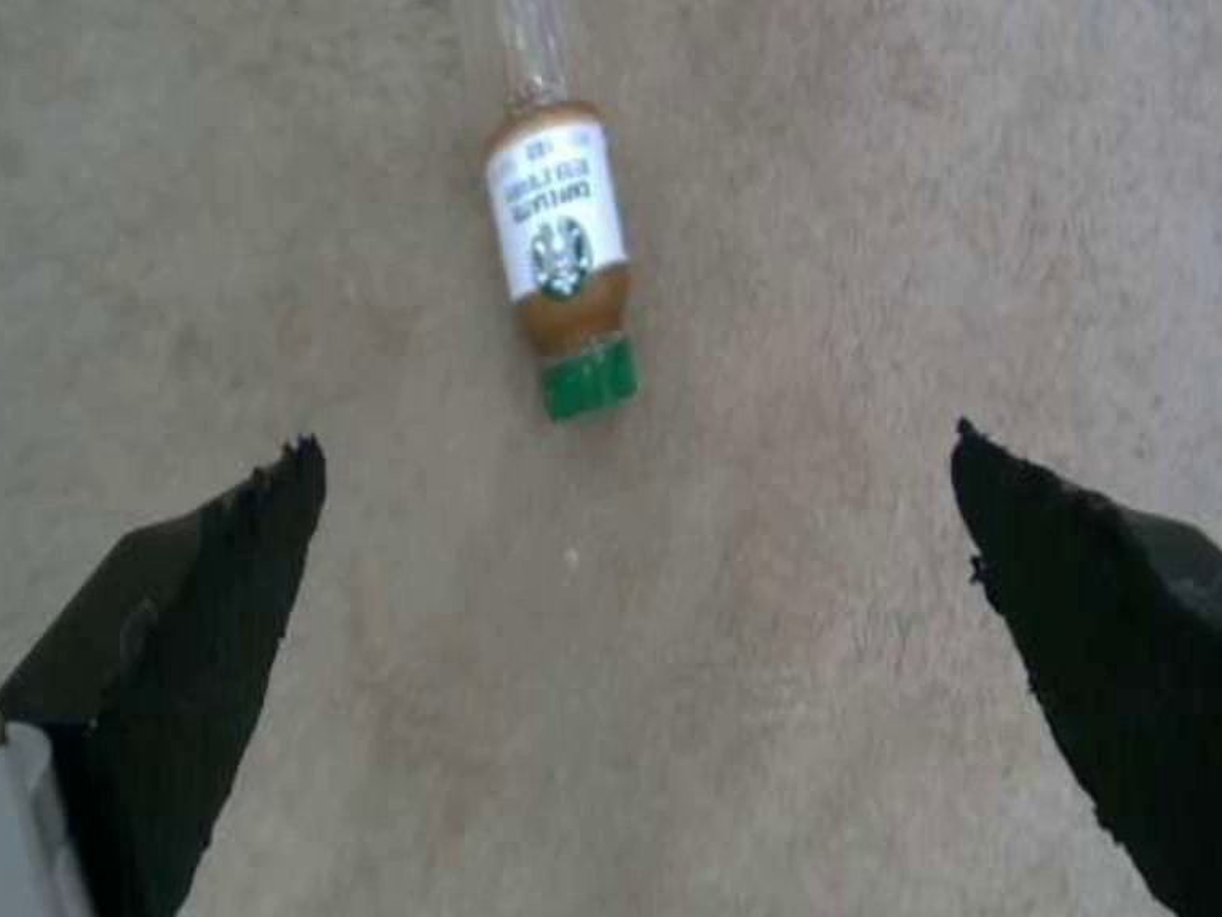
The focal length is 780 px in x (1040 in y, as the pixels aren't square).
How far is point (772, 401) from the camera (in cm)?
37.0
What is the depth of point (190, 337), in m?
0.317
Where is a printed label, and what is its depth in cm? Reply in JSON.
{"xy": [550, 178], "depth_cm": 30.3}
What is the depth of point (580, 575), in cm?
34.7
